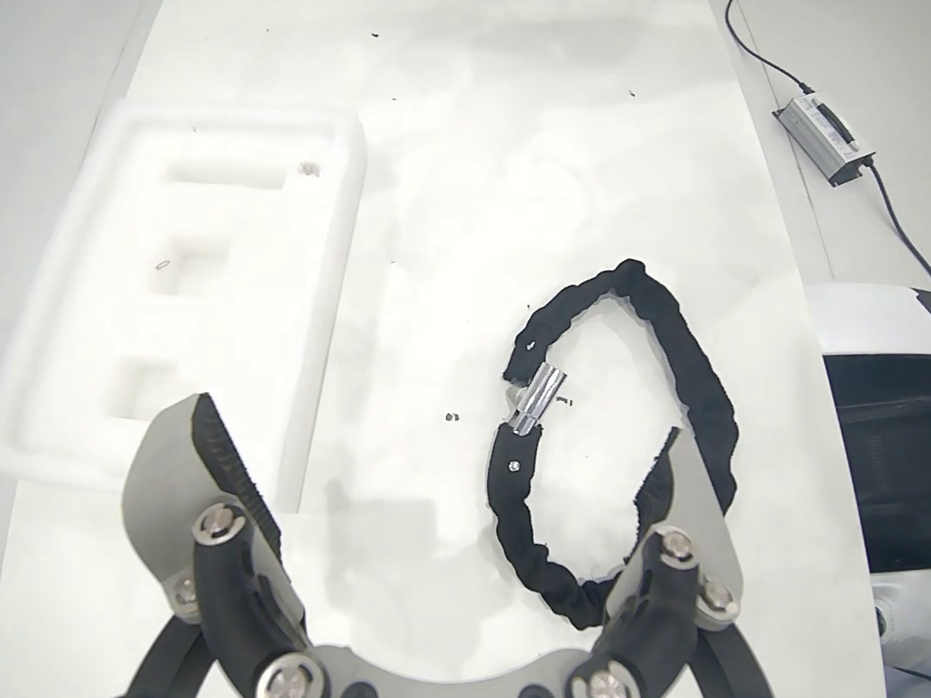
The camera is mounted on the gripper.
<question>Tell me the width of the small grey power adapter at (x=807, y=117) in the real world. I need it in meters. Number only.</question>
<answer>0.133</answer>
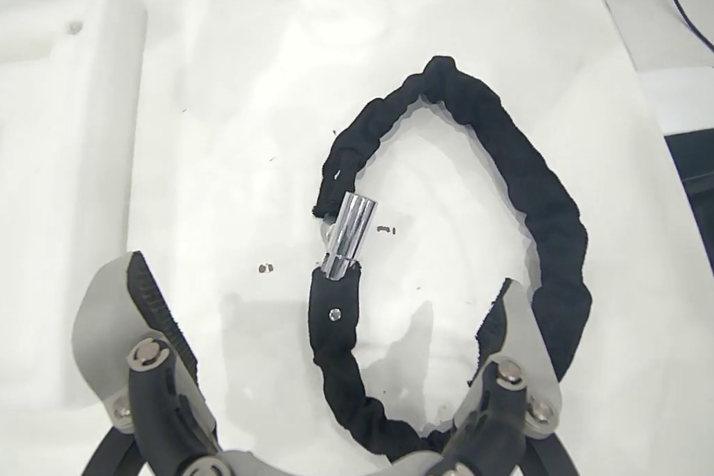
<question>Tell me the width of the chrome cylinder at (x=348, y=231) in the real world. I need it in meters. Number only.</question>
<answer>0.018</answer>
